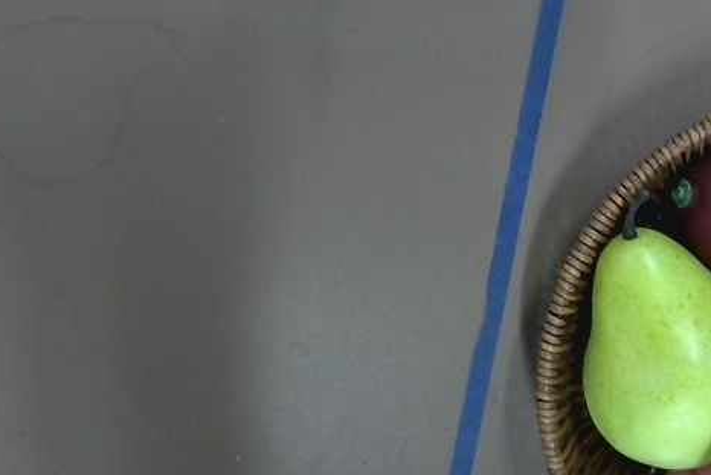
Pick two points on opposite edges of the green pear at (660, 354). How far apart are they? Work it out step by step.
Real span ≈ 7.9 cm
Opposite edges: (631, 457), (689, 253)
Apparent span = sqrt((689 - 631)^2 + (457 - 253)^2) = 212 px
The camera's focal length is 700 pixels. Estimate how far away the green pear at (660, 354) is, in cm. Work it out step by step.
Depth = focal length * real span / apparent span = 700 * 7.9 / 212 = 26.1 cm
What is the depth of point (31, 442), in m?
0.299
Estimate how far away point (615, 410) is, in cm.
26.0
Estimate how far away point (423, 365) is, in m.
0.315
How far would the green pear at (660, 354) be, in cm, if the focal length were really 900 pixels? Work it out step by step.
Depth = focal length * real span / apparent span = 900 * 7.9 / 212 = 33.5 cm
